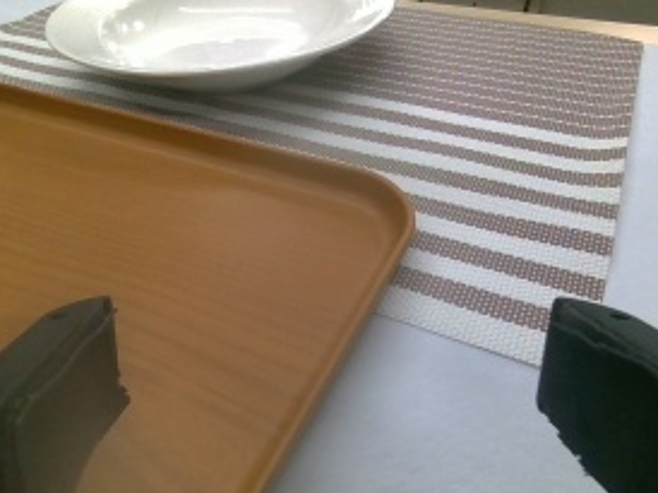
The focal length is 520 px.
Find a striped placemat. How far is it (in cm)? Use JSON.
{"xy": [476, 107], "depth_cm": 27.2}
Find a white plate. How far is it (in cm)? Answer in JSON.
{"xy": [193, 44], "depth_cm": 34.6}
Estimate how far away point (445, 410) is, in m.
0.152
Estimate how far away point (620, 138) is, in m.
0.246
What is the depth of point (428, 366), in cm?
16.3
